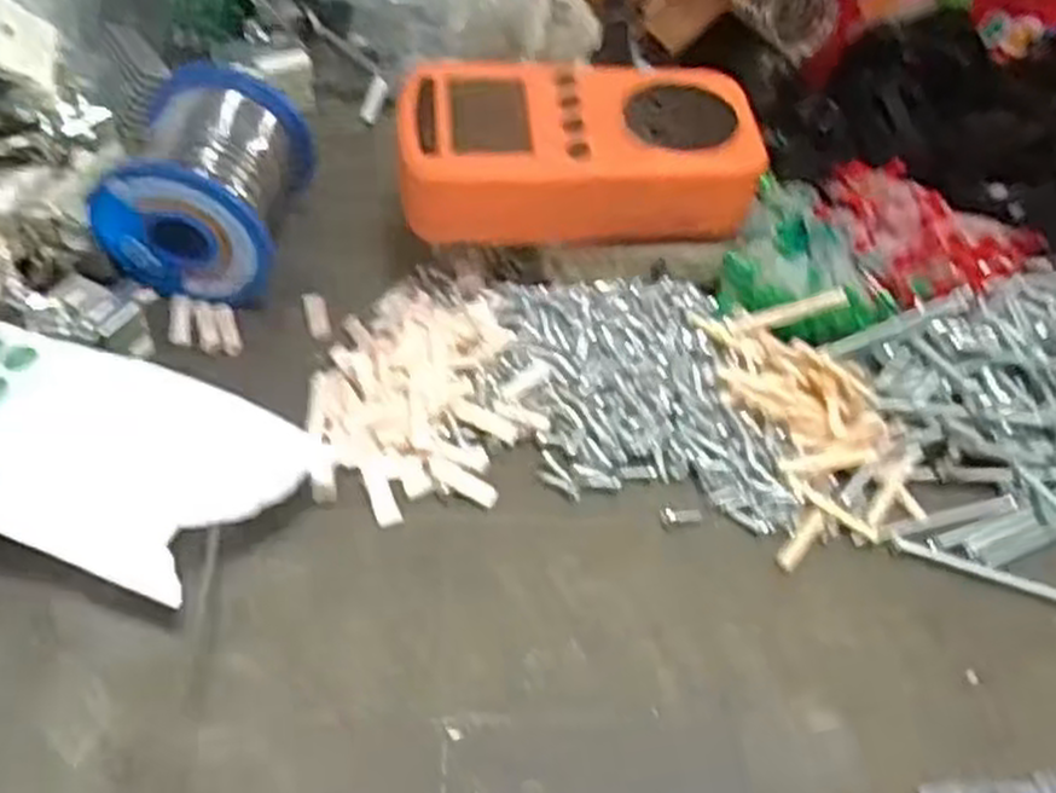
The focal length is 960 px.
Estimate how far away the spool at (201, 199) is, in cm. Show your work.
Endpoints: (254, 75), (161, 295)
Physical span ≈ 9.0 cm
Span in pixels = sqrt((254 - 161)^2 + (295 - 75)^2) = 239 px
Depth = focal length * physical span / span in pixels = 960 * 9.0 / 239 = 36.2 cm
